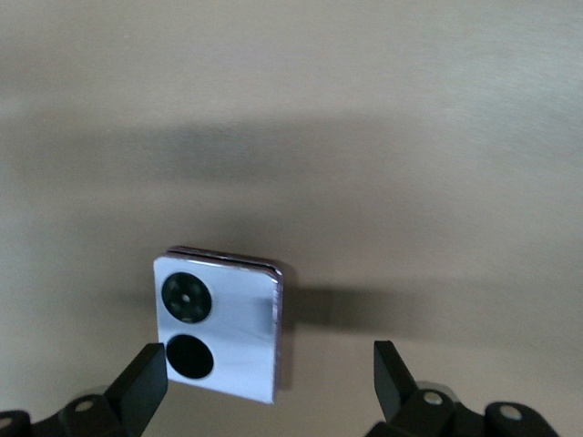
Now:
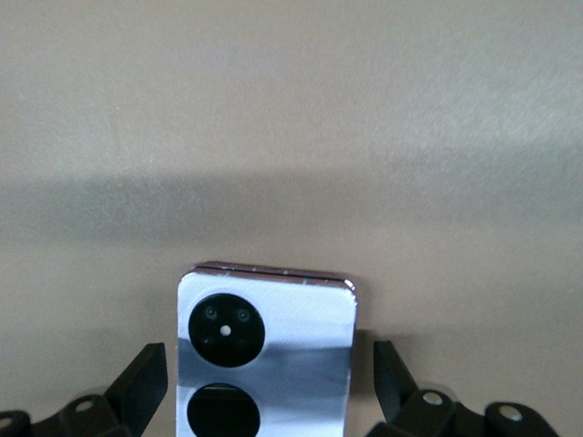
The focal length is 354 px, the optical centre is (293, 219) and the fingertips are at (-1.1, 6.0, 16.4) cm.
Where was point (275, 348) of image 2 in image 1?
[219, 312]
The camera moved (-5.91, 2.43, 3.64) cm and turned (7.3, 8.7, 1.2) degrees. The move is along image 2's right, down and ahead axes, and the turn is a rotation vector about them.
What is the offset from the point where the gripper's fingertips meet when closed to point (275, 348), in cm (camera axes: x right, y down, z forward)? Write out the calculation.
Same point in image 1: (219, 312)
Lens distortion: small
Corrected for the turn = (219, 312) rotated by (-7.3, -8.7, -1.2) degrees = (158, 370)
Parallax in x = 158 − 275 = -117 px
Pixels from centre = 158 − 293 = -135 px
Depth = (focal length × move right − pixels from centre × move ahead) ÷ parallax = (354 × (-5.91) − (-135) × 3.64) ÷ (-117) = (-2092.14 − (-491.4)) ÷ (-117) = -1600.74 ÷ (-117) = 13.7 cm
Right of the camera = (x − centre x) × depth ÷ focal length = (275 − 293) × 13.7 ÷ 354 = -0.7 cm
Down from the camera = (y − centre y) × depth ÷ focal length = (348 − 219) × 13.7 ÷ 354 = 5.0 cm
From the fingertips = (right, down, depth) − fingertips = (-0.7, 5.0, 13.7) − (-1.1, 6.0, 16.4) = (0.4, -1.0, -2.7) cm
Between the fingers? maybe
